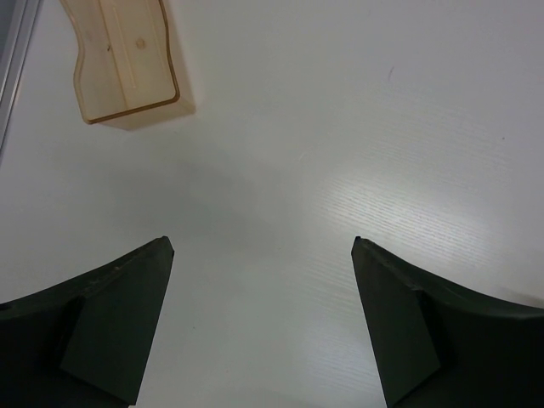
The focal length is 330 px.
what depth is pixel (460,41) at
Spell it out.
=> thirty-one centimetres
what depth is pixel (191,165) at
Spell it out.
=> thirty-two centimetres
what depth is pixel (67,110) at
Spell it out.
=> thirty-two centimetres
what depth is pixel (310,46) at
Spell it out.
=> thirty-one centimetres
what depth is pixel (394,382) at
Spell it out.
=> ten centimetres
